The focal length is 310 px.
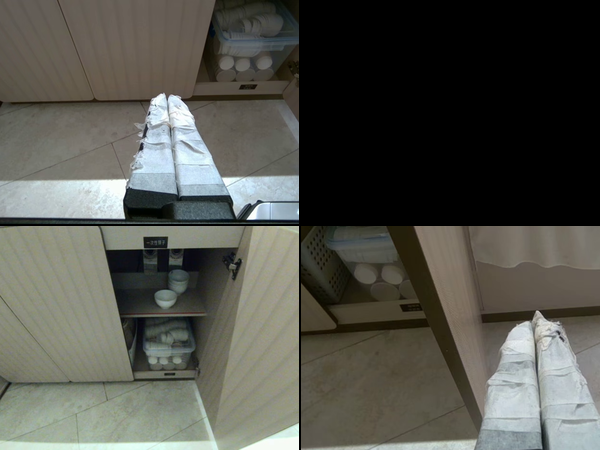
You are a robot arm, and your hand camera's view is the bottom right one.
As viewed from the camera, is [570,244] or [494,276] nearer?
[570,244]

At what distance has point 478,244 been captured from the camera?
0.684 metres

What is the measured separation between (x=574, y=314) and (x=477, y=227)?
40.6 centimetres

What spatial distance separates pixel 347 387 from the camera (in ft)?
2.964

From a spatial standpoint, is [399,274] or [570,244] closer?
[570,244]

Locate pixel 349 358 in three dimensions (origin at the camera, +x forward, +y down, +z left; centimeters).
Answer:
(96.0, 6.2, 28.4)

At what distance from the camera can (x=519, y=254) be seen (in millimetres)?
691

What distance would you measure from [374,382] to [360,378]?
47mm

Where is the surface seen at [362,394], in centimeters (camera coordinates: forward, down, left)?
(87.5, 15.3, 22.9)

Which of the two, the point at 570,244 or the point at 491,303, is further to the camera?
the point at 491,303

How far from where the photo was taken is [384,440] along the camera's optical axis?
784 millimetres

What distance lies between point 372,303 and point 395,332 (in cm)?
11.7

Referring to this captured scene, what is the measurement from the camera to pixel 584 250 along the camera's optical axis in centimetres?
65.9

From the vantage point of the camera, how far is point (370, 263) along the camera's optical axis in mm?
834

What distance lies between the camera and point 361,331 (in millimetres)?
1014

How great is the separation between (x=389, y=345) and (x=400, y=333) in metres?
0.051

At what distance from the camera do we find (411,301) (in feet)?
2.884

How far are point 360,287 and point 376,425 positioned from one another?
16.22 inches

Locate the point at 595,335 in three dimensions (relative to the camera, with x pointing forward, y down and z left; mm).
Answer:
(820, -9, -410)

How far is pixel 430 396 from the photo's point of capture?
0.825 metres

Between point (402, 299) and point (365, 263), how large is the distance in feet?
0.419
